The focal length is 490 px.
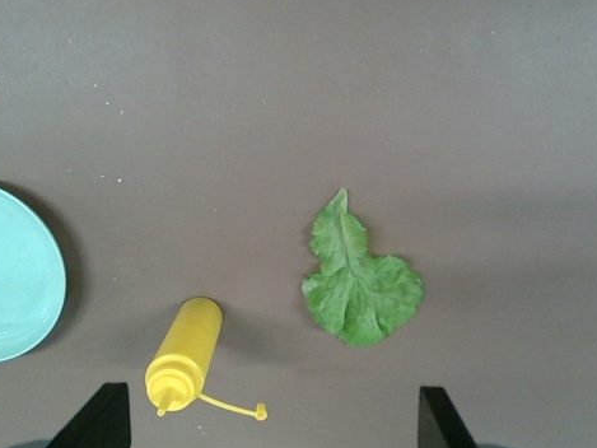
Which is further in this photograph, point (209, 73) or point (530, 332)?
point (530, 332)

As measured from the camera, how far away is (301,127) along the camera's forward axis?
0.50m

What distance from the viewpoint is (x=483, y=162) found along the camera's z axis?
504 mm

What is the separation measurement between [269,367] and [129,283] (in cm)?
18.0

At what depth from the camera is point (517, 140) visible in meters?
0.50

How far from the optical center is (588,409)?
1.871 feet

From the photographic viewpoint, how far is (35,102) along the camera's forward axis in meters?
0.49

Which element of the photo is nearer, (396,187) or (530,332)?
(396,187)

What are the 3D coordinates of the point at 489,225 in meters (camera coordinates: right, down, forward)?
(0.204, 0.002, 0.520)

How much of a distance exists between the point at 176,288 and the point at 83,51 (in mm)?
256

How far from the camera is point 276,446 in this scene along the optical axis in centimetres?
58.3

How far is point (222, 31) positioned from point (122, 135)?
0.14 meters

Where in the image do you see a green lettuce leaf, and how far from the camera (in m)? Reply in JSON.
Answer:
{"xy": [357, 281], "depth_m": 0.520}

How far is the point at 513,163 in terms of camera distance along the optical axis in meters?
0.50

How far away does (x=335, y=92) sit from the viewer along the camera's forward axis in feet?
1.60

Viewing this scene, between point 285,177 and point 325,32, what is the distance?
14.7cm

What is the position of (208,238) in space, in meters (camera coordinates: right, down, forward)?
(-0.095, 0.015, 0.523)

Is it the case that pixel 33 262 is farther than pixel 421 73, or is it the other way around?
pixel 33 262
